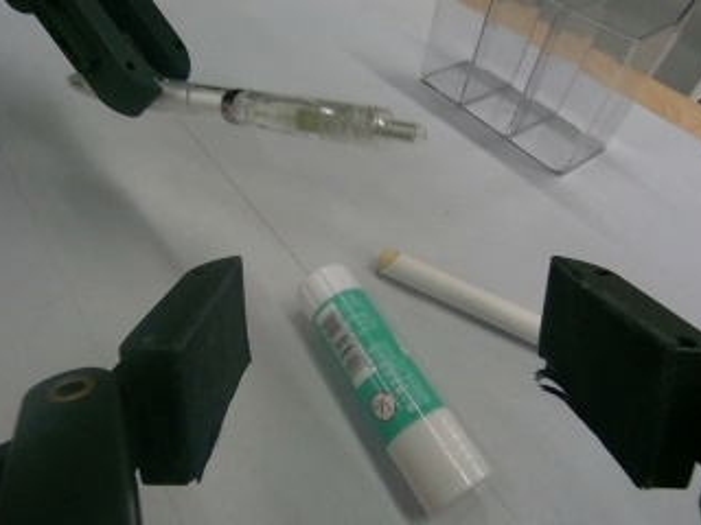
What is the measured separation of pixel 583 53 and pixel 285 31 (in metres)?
0.223

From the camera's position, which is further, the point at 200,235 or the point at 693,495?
the point at 200,235

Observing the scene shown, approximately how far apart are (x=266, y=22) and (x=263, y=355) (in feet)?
0.957

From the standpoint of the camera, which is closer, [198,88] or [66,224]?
[198,88]

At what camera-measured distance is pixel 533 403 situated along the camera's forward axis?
193 millimetres

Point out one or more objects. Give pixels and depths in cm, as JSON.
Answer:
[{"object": "glue stick", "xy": [393, 386], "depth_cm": 16.4}]

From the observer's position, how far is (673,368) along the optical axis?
6.6cm

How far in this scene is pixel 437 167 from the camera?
28.2 centimetres

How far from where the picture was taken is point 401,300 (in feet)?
0.714

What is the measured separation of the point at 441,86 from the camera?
33.0 cm

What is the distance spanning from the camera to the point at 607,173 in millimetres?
295

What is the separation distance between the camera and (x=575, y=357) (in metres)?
0.089

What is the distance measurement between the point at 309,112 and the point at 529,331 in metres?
0.130

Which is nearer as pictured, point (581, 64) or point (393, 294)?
point (393, 294)

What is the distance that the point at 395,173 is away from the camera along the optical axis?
27.4cm

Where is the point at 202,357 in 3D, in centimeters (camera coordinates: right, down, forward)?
(-2.3, 1.5, 7.4)

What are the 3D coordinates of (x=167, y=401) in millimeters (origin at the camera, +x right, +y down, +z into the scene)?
(-26, 20, 67)

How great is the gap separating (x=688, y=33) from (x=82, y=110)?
1.649m
